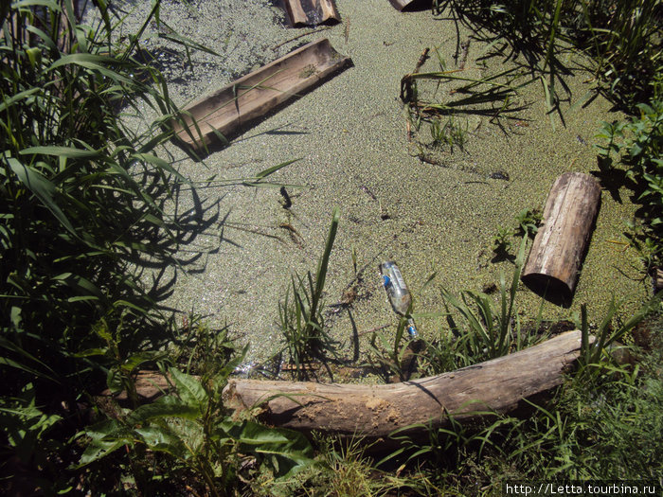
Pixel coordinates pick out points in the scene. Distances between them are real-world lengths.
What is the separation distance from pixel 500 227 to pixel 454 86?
887 millimetres

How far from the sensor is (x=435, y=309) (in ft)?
5.76

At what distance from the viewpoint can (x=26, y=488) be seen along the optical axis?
1.15 metres

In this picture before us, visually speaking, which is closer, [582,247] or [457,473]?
[457,473]

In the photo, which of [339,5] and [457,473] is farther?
[339,5]

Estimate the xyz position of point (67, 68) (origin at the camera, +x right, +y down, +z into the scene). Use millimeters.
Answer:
(-874, -596, 1622)

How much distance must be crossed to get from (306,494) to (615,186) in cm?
176

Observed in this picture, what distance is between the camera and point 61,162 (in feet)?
4.44

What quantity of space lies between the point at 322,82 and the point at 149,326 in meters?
1.45

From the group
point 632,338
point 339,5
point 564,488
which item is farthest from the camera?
point 339,5

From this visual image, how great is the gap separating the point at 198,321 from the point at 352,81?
1427 mm

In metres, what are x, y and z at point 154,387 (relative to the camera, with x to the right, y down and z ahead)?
(-0.51, 0.40, 1.41)

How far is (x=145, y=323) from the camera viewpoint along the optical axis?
1646 millimetres

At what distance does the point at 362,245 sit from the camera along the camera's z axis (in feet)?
6.23

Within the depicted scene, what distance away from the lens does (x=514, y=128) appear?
2.27 m

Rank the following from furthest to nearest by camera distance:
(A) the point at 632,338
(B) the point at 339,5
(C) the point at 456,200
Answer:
1. (B) the point at 339,5
2. (C) the point at 456,200
3. (A) the point at 632,338

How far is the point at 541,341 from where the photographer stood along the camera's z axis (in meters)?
1.64

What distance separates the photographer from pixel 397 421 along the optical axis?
135 cm

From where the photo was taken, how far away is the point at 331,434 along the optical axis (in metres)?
1.36

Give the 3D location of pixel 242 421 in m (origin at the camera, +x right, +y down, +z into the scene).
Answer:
(-0.22, 0.44, 1.24)

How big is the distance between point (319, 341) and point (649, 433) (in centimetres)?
97

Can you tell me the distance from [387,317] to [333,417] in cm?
48

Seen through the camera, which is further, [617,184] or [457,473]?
[617,184]
